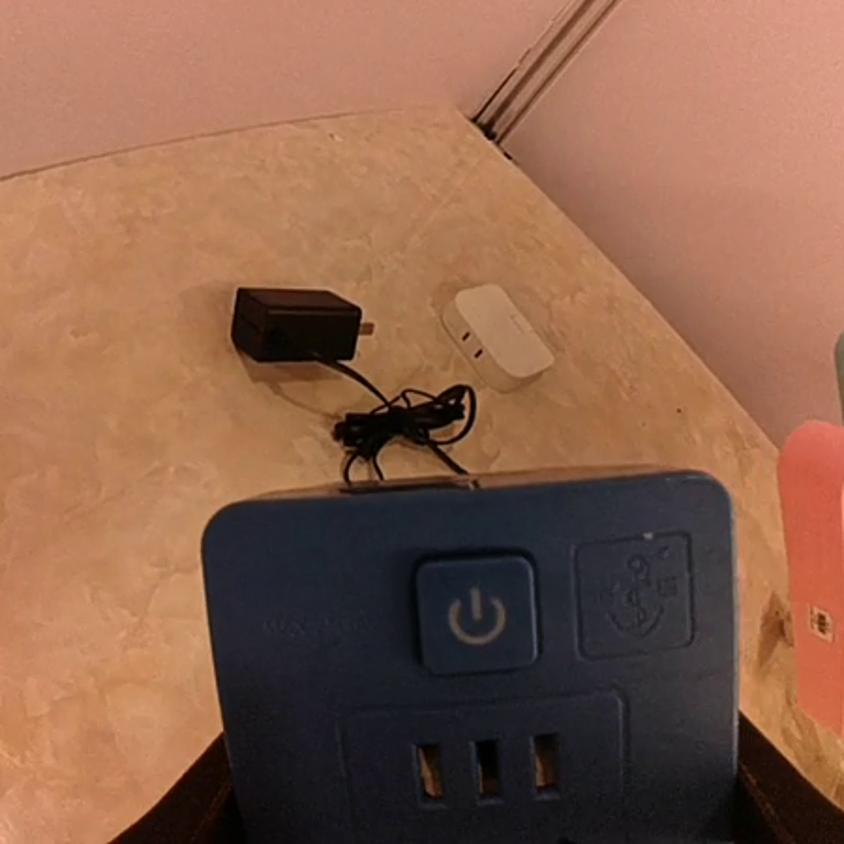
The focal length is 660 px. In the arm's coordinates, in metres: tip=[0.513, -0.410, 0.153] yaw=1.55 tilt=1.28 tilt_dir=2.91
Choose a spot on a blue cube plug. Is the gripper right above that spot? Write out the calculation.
Blue cube plug: at (471, 657)
Spot straight below the gripper: (484, 722)
Error right in the picture ~ -0.023 m
Error up in the picture ~ -0.003 m
Picture right, in the arm's axes = (cos(yaw), sin(yaw)) = (cos(1.55), sin(1.55)) = (0.021, 1.000)
Picture up, in the arm's axes = (-sin(yaw), cos(yaw)) = (-1.000, 0.021)
Move = error right * picture right + error up * picture up = -0.023 * (0.021, 1.000) + (-0.003) * (-1.000, 0.021) = (0.003, -0.023) m
Target = tip + move = (0.513, -0.410) + (0.003, -0.023) = (0.516, -0.433) m
Distance to move = sqrt(0.003**2 + (-0.023)**2) = 0.023 m
Lined up (within 0.02 m)? 0.023 >= 0.02, so no
